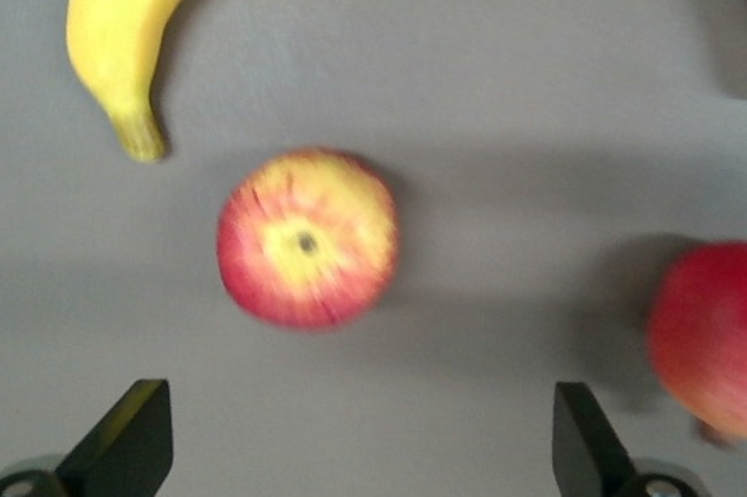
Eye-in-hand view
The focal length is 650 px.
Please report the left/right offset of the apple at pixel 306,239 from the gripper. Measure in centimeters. Left: 2.6 cm.
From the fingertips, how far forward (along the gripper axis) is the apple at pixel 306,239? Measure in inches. 3.3 in.
